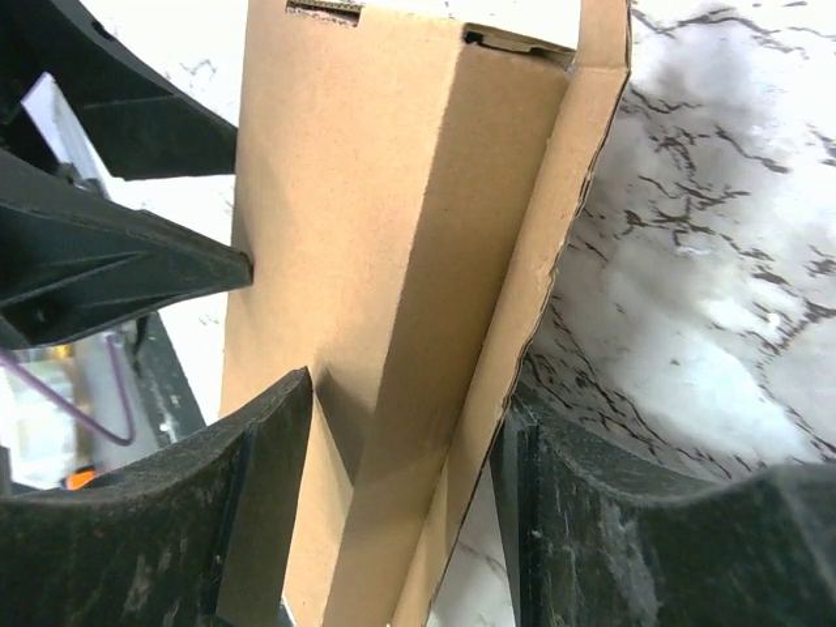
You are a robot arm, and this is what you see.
Q: How much does the wrist need to advance for the fingertips to be even with the box at (396, 131)?
A: Approximately 1.7 centimetres.
Q: Sighting down the gripper, is the box at (396, 131) within 3.4 centimetres of that line? Write 1 for yes and 0 for no.
A: 0
